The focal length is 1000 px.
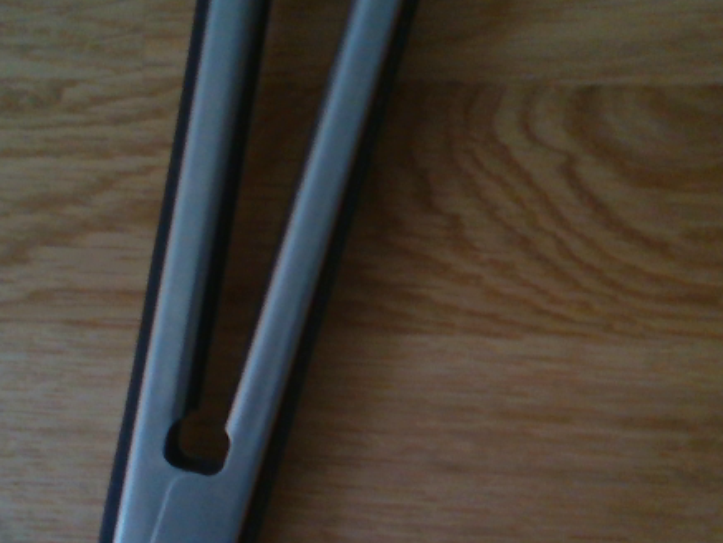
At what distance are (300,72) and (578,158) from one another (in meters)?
0.057

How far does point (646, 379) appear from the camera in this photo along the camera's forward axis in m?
0.198

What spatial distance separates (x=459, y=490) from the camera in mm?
197

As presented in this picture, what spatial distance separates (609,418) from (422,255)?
4.9cm

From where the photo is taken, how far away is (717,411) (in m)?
0.197

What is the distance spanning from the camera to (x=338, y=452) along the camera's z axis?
7.77 inches

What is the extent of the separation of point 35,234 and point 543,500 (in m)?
0.114

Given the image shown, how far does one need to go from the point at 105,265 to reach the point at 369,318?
5.4 cm

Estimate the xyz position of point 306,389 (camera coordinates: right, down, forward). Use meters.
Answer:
(-0.011, 0.024, 0.198)

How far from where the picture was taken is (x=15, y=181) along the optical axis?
200 mm

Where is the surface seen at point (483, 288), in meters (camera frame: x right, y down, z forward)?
(0.024, 0.003, 0.198)

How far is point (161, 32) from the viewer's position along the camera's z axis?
0.201 meters

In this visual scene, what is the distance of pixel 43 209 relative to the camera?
0.656 ft

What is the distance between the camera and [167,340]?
0.601 ft

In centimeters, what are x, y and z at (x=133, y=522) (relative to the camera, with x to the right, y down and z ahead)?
(-4.2, 4.7, 18.4)

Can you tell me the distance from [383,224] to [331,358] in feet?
0.093

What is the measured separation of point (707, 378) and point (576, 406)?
0.026 meters

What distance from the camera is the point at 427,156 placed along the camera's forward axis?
7.83 inches
